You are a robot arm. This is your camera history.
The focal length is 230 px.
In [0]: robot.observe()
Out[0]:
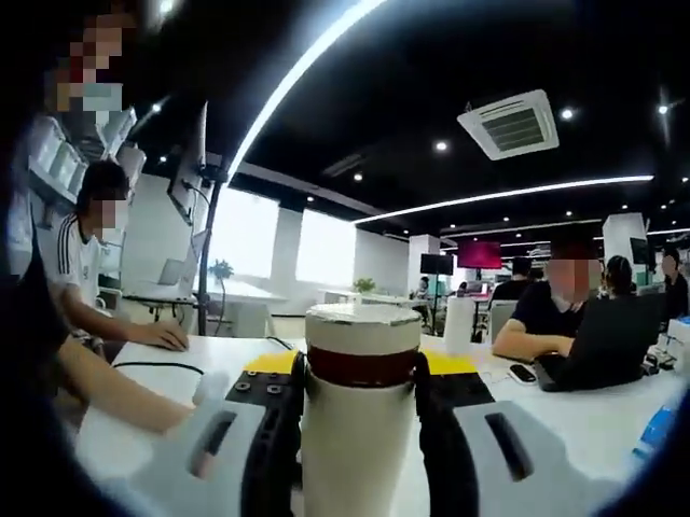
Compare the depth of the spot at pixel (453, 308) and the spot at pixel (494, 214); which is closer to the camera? the spot at pixel (453, 308)
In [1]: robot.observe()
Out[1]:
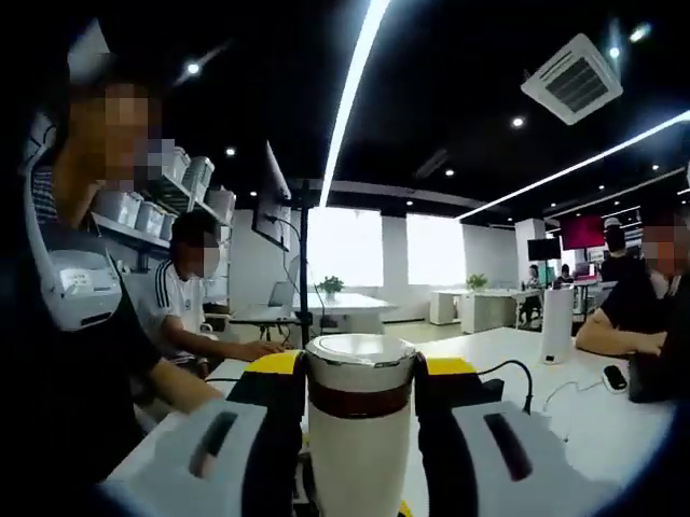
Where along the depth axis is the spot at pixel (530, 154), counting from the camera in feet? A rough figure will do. roughly 9 feet
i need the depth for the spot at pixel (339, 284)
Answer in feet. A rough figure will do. roughly 11 feet
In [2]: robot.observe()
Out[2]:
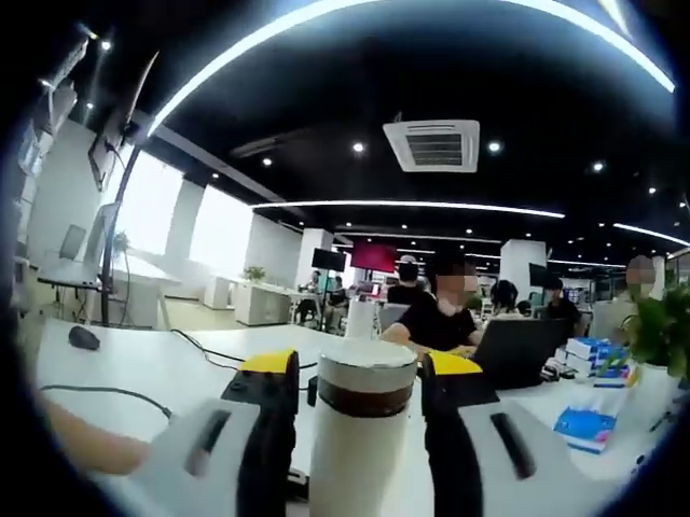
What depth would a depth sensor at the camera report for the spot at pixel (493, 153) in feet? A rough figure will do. roughly 8 feet
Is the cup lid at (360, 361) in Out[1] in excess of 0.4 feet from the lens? no
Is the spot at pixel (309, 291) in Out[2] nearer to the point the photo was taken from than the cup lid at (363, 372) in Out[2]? no
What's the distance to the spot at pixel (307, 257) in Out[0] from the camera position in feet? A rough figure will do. roughly 18 feet
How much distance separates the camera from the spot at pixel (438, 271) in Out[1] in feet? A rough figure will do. roughly 18 feet
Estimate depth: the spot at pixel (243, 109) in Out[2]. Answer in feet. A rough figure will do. roughly 8 feet
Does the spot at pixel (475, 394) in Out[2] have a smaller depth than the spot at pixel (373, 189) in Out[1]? yes
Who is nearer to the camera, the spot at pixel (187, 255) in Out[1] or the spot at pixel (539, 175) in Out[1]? the spot at pixel (187, 255) in Out[1]
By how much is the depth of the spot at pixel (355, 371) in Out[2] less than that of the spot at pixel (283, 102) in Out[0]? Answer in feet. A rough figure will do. 7 feet
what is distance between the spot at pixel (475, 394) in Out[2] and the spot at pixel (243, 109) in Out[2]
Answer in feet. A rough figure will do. roughly 11 feet
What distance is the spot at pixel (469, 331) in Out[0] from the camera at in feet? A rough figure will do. roughly 2 feet
